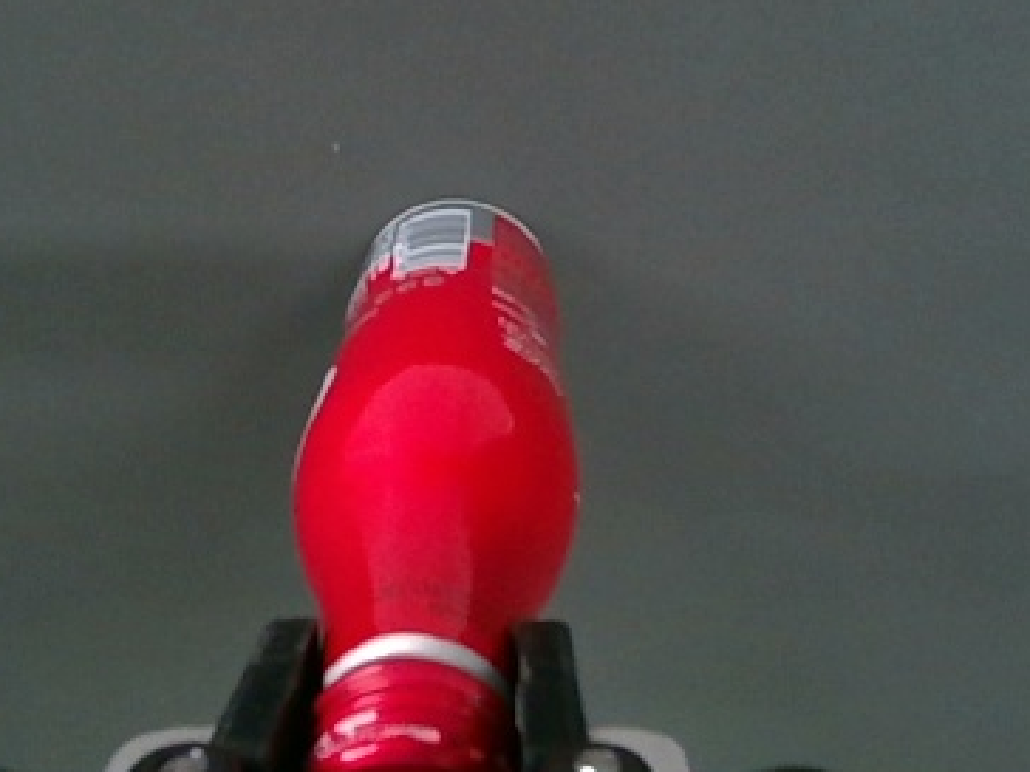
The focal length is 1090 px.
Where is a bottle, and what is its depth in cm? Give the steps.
Position in the image: (431, 476)
Endpoints: (301, 559), (564, 559)
Size in the image = 564 - 301 = 263 px
Actual size: about 4.2 cm
Depth = focal length * actual size / size in the image = 1090 * 4.2 / 263 = 17.4 cm
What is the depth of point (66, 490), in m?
0.32
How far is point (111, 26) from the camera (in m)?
0.27
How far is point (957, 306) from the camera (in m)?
0.30
